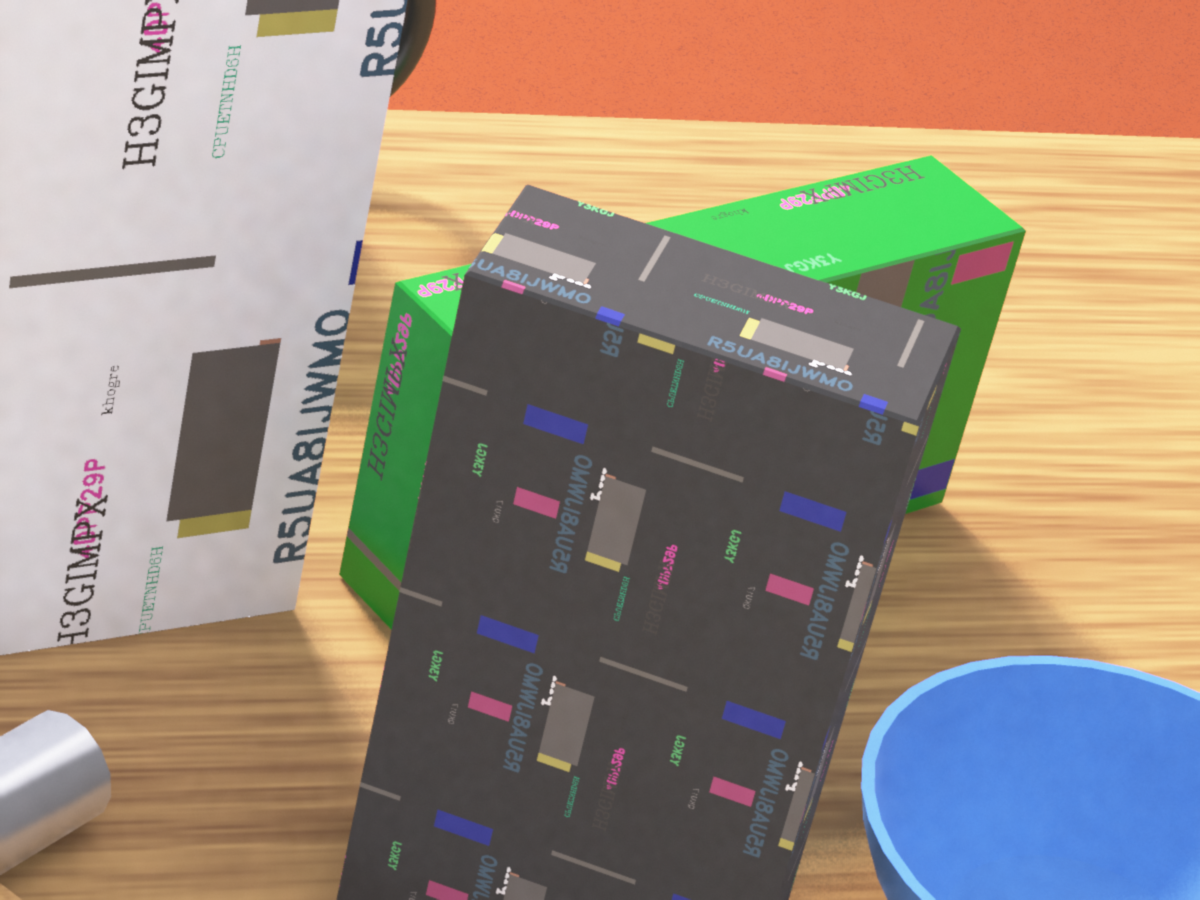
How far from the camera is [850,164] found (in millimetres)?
1139

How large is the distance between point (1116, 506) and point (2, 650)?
1.066 feet

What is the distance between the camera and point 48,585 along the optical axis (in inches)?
33.81

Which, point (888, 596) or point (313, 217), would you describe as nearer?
point (313, 217)

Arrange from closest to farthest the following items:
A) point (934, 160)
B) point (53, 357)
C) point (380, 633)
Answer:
point (53, 357) → point (380, 633) → point (934, 160)

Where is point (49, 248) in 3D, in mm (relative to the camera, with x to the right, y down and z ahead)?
(-122, -45, 799)

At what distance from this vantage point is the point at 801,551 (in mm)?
727

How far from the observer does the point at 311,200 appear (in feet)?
2.71

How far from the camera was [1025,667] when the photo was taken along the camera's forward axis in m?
0.87

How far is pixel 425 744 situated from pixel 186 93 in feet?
0.50

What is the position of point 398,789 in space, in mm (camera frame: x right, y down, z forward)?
(-44, 74, 791)

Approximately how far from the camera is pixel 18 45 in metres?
0.76

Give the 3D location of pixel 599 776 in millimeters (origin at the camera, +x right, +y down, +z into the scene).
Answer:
(0, 70, 772)

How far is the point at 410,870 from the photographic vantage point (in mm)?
802

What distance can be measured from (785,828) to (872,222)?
21.8 centimetres

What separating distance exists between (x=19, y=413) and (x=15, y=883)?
107mm

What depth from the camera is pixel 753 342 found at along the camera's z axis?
71.6 cm

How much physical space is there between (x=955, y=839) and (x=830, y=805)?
3.4cm

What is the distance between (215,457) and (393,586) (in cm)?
6.4

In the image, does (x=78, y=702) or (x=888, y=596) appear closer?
(x=78, y=702)

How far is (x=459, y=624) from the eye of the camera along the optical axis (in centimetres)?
76.2

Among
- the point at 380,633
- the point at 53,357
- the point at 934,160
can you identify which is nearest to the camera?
the point at 53,357
